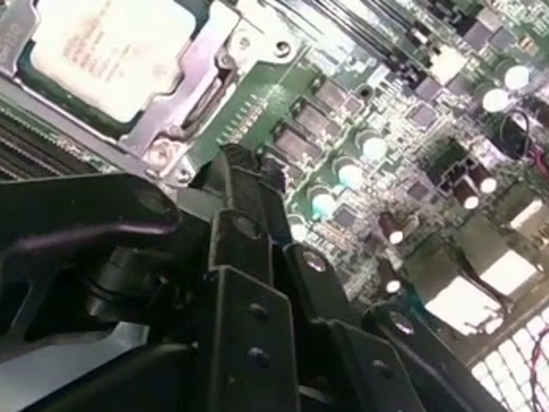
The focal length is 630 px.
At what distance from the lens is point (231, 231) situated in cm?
11.6

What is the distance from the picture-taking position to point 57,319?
9.9cm

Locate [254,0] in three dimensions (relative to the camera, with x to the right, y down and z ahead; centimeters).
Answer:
(-0.6, -6.3, 19.5)

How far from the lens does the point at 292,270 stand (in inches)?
4.72

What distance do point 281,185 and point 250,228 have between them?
0.107 ft

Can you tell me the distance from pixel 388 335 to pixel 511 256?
120 millimetres

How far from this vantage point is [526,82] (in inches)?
8.34

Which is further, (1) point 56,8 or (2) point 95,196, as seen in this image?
(1) point 56,8

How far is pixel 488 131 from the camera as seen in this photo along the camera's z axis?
0.743 ft

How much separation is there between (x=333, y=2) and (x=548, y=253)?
0.374ft

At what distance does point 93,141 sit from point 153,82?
32mm

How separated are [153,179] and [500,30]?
0.124 meters

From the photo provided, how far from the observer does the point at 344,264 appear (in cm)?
24.8

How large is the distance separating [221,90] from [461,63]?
7.3 centimetres

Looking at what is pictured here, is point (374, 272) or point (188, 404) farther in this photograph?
point (374, 272)

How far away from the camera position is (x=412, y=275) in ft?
0.790

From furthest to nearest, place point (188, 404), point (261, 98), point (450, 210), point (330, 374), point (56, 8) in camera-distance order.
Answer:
point (450, 210) → point (261, 98) → point (56, 8) → point (330, 374) → point (188, 404)

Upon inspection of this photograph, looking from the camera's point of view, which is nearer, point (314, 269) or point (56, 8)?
point (314, 269)

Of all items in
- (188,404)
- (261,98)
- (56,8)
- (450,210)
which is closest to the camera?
(188,404)

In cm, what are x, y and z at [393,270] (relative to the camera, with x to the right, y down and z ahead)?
(4.5, 2.5, 24.7)

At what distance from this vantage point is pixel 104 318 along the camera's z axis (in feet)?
0.340

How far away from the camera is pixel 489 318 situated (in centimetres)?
22.9

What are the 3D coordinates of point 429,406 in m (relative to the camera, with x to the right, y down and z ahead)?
(0.025, 0.033, 0.105)
